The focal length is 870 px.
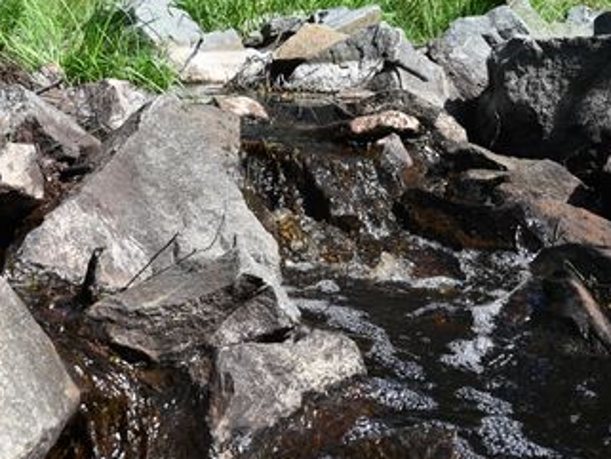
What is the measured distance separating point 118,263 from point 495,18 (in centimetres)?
538

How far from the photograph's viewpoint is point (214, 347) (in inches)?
99.0

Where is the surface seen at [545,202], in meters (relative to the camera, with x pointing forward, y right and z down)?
(4.23, 1.13, -0.13)

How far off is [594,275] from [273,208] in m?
1.55

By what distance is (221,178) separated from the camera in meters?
3.74

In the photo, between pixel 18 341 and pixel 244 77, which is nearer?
pixel 18 341

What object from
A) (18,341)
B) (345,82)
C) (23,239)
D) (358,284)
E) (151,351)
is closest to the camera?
(18,341)

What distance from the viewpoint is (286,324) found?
271cm

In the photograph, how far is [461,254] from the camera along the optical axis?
4.12 meters

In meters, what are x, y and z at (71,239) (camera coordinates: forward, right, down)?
(3.13, -0.85, 0.03)

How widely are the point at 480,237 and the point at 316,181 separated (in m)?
0.82

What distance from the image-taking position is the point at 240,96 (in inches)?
236

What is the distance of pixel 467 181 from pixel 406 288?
3.38 feet

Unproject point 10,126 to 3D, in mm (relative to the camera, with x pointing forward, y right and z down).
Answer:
(3971, -1386, -480)

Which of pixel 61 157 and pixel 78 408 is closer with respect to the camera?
pixel 78 408

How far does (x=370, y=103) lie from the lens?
5814 mm

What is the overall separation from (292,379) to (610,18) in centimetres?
563

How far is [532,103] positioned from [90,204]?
293 cm

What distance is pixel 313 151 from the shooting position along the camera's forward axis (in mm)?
4578

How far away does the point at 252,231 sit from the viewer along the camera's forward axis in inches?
140

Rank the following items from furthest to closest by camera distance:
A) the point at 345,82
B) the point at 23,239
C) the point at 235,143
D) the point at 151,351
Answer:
1. the point at 345,82
2. the point at 235,143
3. the point at 23,239
4. the point at 151,351

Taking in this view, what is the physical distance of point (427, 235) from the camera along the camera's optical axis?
4256 millimetres

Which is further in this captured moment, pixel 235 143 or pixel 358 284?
pixel 235 143
